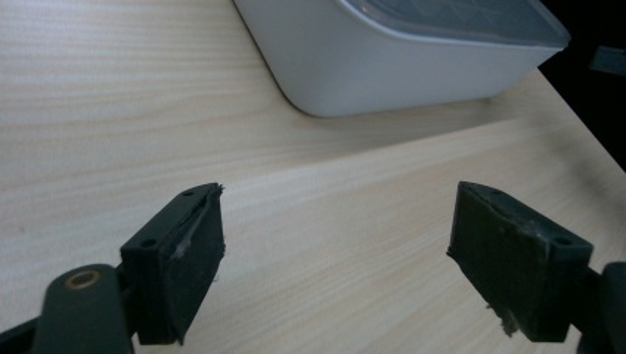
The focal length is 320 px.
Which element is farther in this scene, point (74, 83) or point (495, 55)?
point (495, 55)

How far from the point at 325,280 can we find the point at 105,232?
0.341ft

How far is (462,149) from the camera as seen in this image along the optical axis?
0.293 metres

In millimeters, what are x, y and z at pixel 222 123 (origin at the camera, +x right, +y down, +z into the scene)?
(-53, -31, 186)

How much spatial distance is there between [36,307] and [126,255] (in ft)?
0.276

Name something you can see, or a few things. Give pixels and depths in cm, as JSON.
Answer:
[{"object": "box", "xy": [399, 50], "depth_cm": 17.4}]

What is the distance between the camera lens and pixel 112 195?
0.141 metres

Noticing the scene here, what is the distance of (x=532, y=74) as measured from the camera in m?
0.502

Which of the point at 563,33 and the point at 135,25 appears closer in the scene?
the point at 135,25

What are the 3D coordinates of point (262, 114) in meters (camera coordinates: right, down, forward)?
(-0.032, -0.040, 0.204)

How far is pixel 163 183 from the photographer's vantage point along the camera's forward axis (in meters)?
0.153

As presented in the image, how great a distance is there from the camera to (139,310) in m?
0.065

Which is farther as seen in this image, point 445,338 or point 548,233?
point 445,338

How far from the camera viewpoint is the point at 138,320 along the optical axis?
66mm

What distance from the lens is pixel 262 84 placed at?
21.6 centimetres

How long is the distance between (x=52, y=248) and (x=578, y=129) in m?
0.618

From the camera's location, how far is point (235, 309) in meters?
0.141

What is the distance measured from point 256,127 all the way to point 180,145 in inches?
1.85
